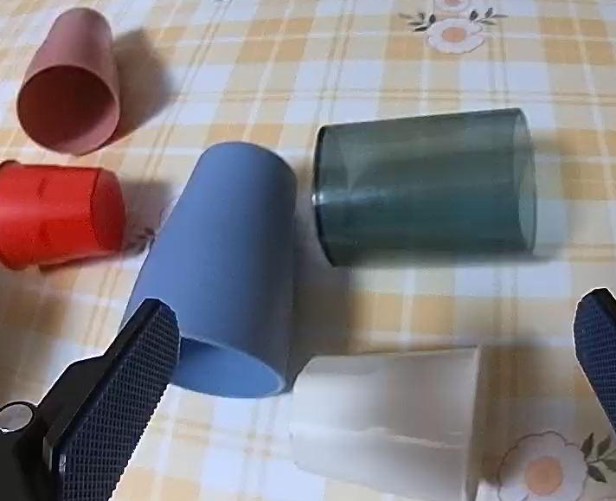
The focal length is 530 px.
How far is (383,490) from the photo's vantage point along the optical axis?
18.6cm

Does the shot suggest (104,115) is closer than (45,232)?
No

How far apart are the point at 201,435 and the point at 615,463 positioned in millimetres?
185

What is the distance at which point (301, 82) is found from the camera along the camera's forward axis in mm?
332

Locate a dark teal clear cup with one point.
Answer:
[425, 187]

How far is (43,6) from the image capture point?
18.50 inches

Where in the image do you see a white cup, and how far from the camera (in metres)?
[390, 425], 0.171 metres

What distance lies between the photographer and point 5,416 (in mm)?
77

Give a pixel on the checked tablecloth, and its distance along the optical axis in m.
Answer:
[555,22], 0.314 m

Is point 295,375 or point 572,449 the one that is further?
point 295,375

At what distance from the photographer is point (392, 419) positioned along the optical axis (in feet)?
0.561

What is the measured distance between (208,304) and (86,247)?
115 millimetres

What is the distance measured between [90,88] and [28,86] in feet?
0.184

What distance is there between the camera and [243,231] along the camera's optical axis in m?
0.217

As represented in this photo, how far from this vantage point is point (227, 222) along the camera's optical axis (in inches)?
8.60

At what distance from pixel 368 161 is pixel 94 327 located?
176mm

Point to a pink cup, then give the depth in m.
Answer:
[74, 83], 0.351 m

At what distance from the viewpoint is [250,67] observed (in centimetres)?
34.9

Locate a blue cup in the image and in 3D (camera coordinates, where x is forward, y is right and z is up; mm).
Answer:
(230, 273), at (204, -30, -9)

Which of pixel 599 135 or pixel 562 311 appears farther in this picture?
pixel 599 135

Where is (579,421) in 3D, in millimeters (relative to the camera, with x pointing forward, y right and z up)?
(204, 114, -79)

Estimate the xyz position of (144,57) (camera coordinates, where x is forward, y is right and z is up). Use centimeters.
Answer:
(38.1, -12.9, 14.4)

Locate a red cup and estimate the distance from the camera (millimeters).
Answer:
(57, 217), 260 millimeters
